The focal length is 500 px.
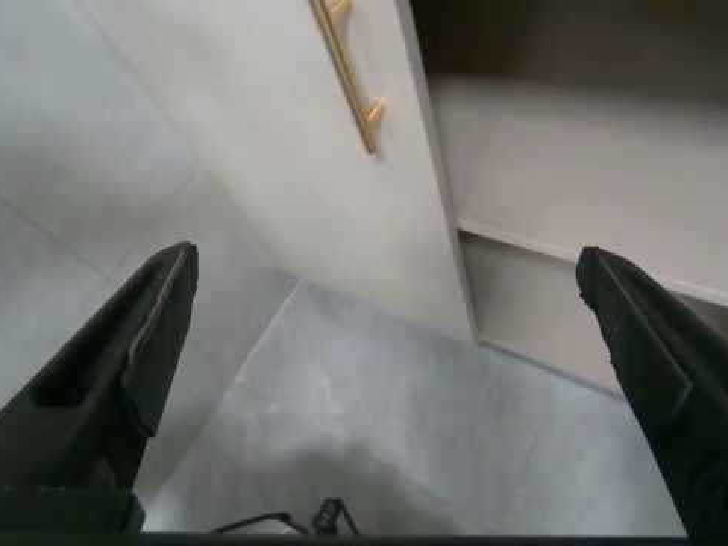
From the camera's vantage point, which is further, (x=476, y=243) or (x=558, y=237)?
(x=476, y=243)

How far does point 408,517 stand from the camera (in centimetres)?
78.0

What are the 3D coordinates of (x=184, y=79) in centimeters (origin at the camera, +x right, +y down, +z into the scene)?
(-20.3, -21.9, 55.2)

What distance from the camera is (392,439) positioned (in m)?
0.852

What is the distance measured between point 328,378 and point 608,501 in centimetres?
49.6

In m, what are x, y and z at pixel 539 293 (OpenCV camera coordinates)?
(0.263, 0.031, 0.749)

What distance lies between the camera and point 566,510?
28.66 inches

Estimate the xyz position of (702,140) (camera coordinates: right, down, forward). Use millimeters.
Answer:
(339, -133, 497)

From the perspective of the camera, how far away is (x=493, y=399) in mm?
839

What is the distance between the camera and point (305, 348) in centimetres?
98.8

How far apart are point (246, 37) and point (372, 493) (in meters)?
0.698

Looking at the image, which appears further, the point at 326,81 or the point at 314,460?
the point at 314,460

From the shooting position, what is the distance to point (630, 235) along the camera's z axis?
473 mm

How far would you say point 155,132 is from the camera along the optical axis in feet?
2.198

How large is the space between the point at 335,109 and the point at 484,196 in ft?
0.620

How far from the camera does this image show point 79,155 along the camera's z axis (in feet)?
1.972

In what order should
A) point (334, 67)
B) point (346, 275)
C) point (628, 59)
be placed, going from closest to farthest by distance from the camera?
point (334, 67) → point (628, 59) → point (346, 275)

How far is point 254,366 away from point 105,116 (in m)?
0.561

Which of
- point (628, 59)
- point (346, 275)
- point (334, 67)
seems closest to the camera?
point (334, 67)

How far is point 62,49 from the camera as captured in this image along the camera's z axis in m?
0.541

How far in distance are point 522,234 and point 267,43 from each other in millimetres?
300

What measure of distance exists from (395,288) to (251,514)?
0.474 metres

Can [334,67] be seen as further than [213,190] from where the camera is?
No
